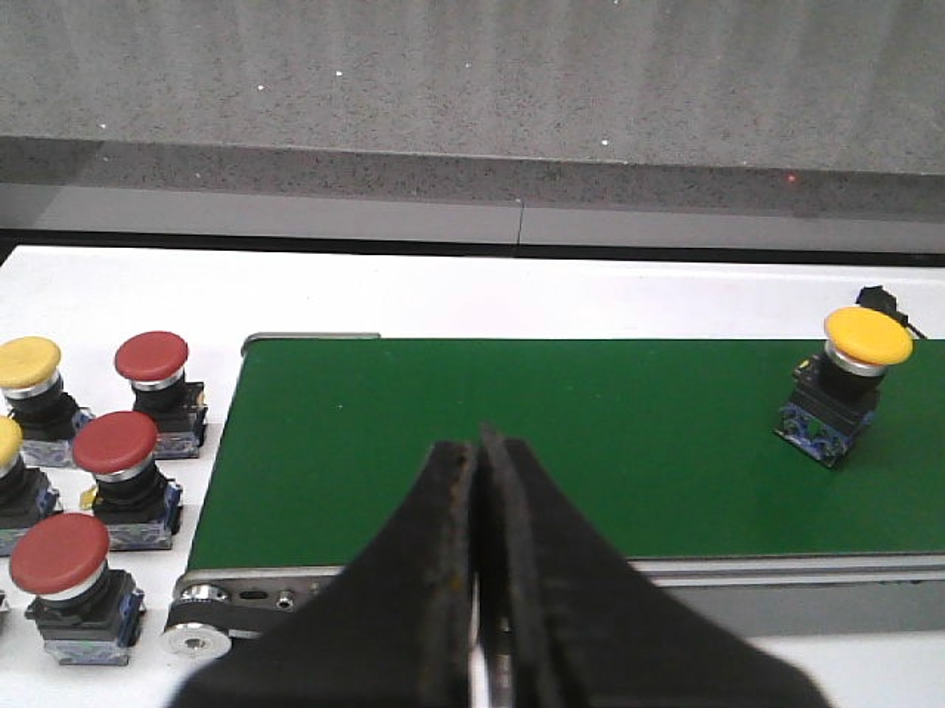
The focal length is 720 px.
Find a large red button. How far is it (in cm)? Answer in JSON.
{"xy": [152, 354], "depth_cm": 40.2}
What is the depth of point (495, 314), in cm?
56.7
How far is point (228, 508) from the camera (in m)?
0.335
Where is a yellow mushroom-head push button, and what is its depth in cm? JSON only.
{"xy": [47, 413], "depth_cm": 40.7}
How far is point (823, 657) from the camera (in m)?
0.370
